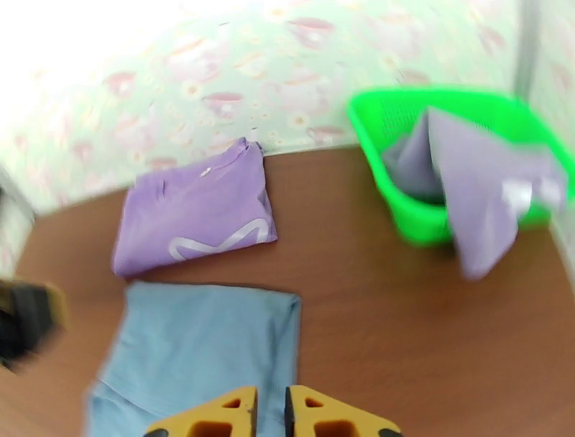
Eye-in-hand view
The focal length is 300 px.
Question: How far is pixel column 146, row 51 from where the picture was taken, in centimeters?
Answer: 37.3 cm.

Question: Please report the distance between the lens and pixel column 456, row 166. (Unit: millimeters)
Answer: 256 mm.

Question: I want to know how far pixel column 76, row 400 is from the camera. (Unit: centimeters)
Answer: 28.9 cm.

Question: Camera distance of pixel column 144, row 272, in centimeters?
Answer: 39.8 cm.

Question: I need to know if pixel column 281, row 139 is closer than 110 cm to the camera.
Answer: Yes.

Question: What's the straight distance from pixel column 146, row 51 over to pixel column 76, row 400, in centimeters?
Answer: 53.3 cm.

